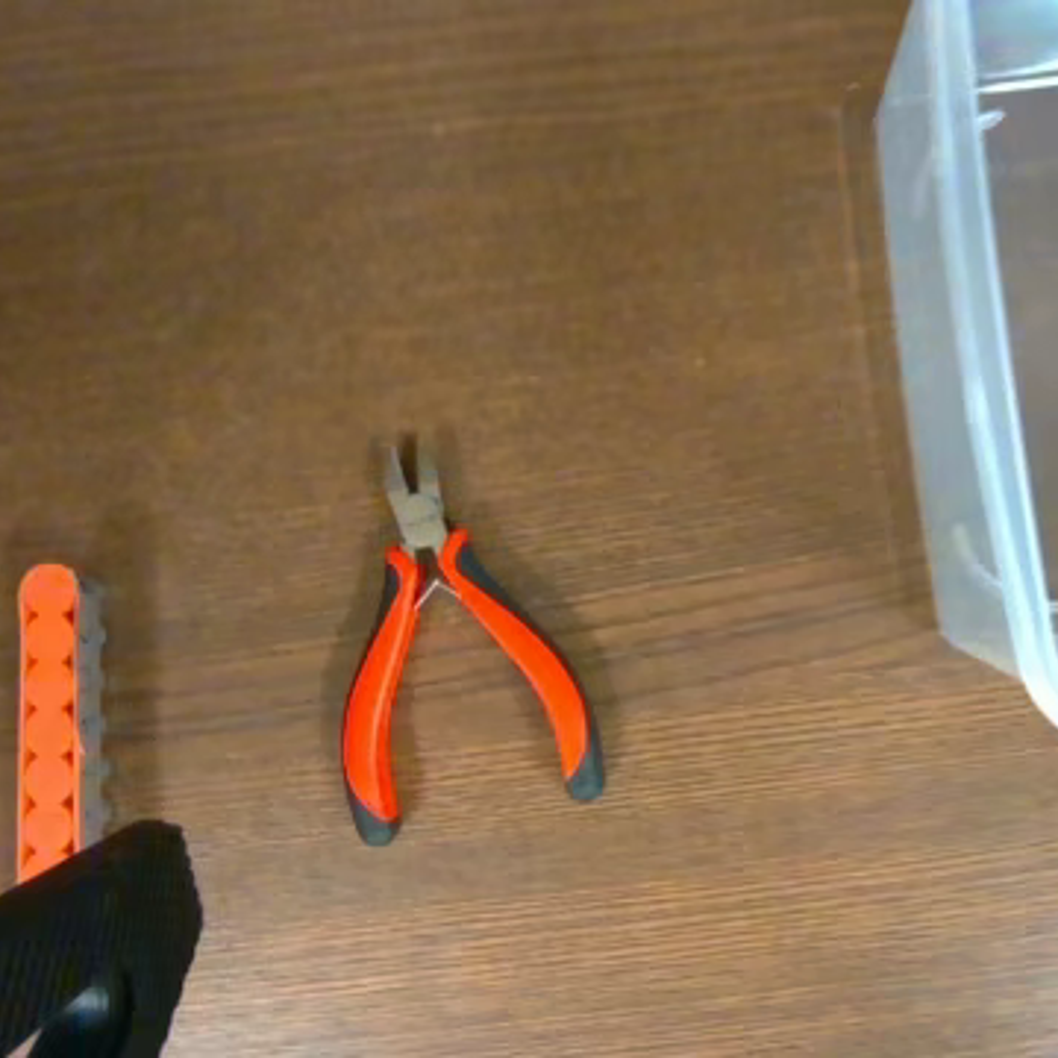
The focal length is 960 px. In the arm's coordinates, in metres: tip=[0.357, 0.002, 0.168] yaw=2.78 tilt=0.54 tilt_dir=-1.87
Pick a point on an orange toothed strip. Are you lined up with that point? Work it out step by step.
Orange toothed strip: pixel (57, 721)
Spot straight below the gripper: (670, 698)
Gap right in the picture ≈ -0.163 m
Gap up in the picture ≈ -0.006 m
Picture right, in the arm's axes = (cos(yaw), sin(yaw)) = (cos(2.78), sin(2.78)) = (-0.935, 0.354)
Picture up, in the arm's axes = (-sin(yaw), cos(yaw)) = (-0.354, -0.935)
Move = gap right × picture right + gap up × picture up = -0.163 × (-0.935, 0.354) + (-0.006) × (-0.354, -0.935) = (0.155, -0.052) m
Target = tip + move = (0.357, 0.002) + (0.155, -0.052) = (0.512, -0.050) m
Distance to move = √(0.155² + (-0.052)²) = 0.163 m
Lined up (within 0.02 m)? 0.163 ≥ 0.02, so no
